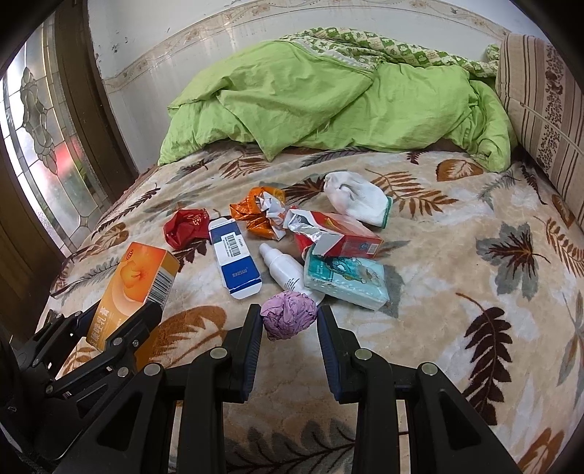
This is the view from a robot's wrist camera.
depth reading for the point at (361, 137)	46.4 centimeters
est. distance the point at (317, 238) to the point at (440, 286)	14.1 centimeters
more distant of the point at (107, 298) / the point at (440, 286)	the point at (440, 286)
